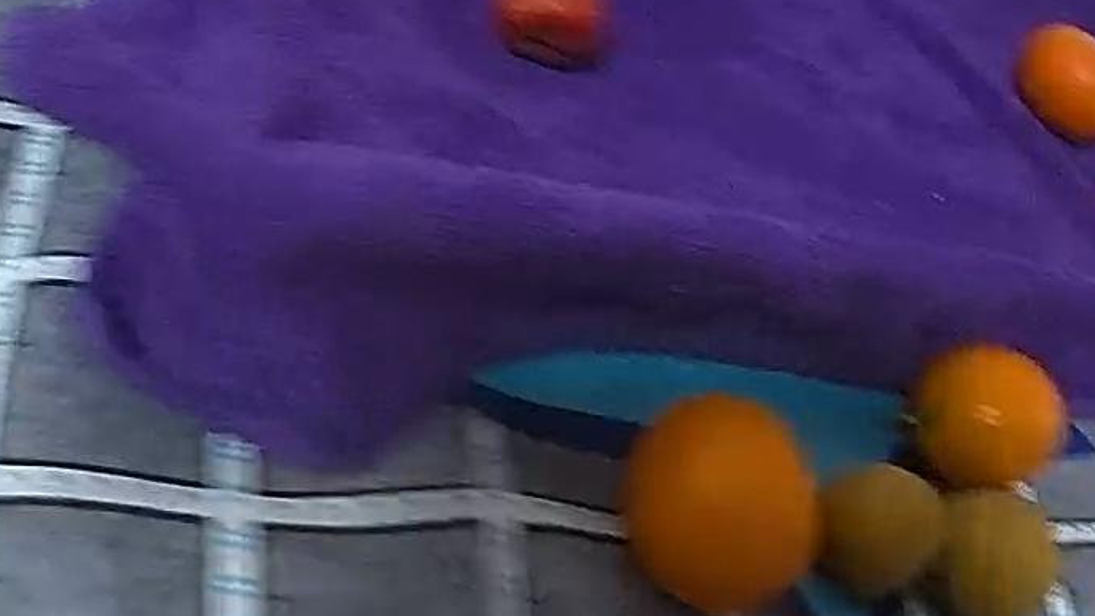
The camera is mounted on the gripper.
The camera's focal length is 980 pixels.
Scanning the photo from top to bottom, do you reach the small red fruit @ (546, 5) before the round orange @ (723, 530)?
yes
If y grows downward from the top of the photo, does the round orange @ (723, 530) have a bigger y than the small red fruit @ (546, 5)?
yes
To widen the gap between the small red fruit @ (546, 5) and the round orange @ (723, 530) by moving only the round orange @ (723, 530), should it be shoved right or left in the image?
right
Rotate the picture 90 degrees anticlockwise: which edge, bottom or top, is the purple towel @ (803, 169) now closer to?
top
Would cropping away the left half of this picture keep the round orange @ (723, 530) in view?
yes
